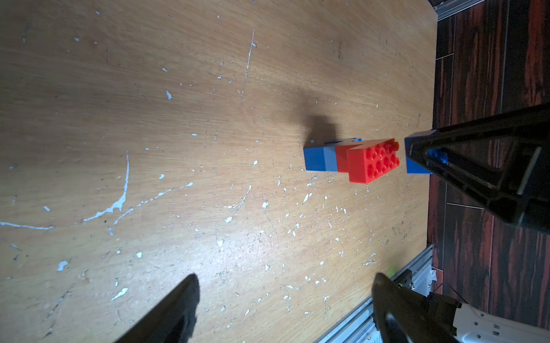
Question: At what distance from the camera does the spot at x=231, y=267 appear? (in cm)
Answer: The spot at x=231, y=267 sits about 23 cm away.

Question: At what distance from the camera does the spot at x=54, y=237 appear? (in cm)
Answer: The spot at x=54, y=237 sits about 14 cm away.

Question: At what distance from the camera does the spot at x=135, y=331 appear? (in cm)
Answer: The spot at x=135, y=331 sits about 6 cm away.

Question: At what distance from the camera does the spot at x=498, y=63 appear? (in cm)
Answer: The spot at x=498, y=63 sits about 56 cm away.

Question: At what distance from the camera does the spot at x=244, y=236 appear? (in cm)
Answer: The spot at x=244, y=236 sits about 24 cm away.

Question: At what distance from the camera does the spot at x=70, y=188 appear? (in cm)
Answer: The spot at x=70, y=188 sits about 15 cm away.

